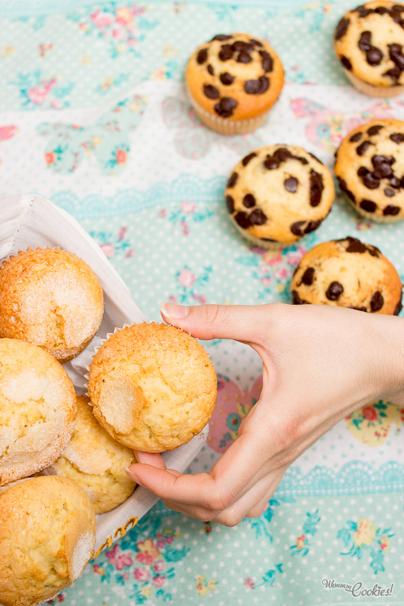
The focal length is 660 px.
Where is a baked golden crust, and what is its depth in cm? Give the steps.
Position in the image: (152, 387)
Endpoints: (108, 340), (196, 433)
Apparent span = √((196 - 108)² + (433 - 340)²) = 128 px
True span ≈ 6.2 cm
Distance = focal length × true span / apparent span = 660 × 6.2 / 128 = 32.0 cm
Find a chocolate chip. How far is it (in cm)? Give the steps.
Position in the image: (315, 188)
Endpoints: (315, 171), (315, 205)
Apparent span = 205 - 171 = 34 px
True span ≈ 2.2 cm
Distance = focal length × true span / apparent span = 660 × 2.2 / 34 = 42.7 cm
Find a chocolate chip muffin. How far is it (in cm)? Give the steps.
Position in the image: (279, 195)
Endpoints: (232, 219), (328, 169)
Apparent span = √((328 - 232)² + (219 - 169)²) = 108 px
True span ≈ 7.0 cm
Distance = focal length × true span / apparent span = 660 × 7.0 / 108 = 42.8 cm
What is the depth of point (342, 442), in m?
0.414
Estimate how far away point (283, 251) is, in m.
0.452
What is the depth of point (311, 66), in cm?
49.7
